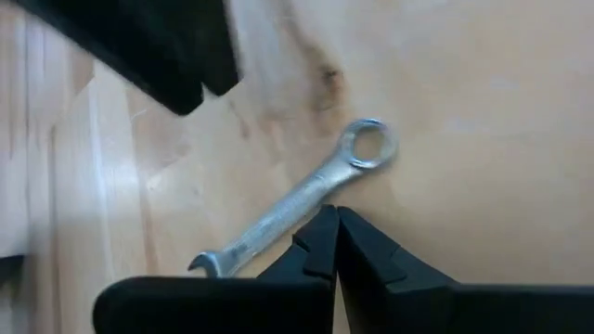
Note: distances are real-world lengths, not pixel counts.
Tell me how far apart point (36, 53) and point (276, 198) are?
1.122ft

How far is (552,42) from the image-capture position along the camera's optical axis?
3.46 inches

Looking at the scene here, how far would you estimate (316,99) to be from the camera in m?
0.127

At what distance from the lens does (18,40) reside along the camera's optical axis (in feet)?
1.127

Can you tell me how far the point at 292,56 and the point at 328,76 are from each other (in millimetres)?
22

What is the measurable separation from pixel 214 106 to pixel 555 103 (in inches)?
5.49

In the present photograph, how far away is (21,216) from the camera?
10.65 inches

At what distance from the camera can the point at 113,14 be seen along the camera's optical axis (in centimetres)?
7.5

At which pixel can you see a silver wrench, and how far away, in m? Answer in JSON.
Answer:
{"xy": [297, 204], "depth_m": 0.124}

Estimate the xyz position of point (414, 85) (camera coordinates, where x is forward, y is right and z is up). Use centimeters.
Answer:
(10.7, 4.1, 3.0)

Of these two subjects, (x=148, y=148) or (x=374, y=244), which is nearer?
(x=374, y=244)

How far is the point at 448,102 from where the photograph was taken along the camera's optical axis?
0.329ft

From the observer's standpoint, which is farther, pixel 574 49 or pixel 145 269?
pixel 145 269

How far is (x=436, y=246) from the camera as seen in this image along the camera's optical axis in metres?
0.097

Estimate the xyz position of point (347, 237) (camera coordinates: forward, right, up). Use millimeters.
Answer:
(84, 13, -19)

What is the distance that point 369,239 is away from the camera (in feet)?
0.256

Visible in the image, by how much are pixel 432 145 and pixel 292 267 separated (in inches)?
2.62

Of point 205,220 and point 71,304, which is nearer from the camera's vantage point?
point 205,220
